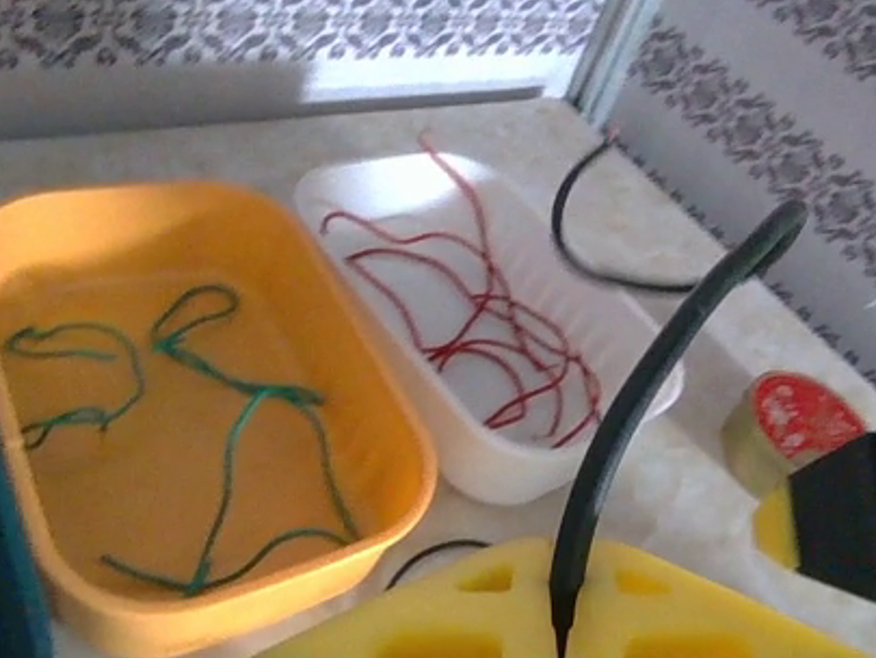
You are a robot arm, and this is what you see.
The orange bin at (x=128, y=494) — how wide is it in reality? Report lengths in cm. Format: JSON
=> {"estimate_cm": 16.5}
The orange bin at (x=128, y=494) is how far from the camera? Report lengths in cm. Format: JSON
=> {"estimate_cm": 39.0}
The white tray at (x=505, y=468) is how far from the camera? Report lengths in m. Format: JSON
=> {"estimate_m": 0.427}
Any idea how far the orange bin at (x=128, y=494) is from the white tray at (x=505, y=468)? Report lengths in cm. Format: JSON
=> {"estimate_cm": 17.6}
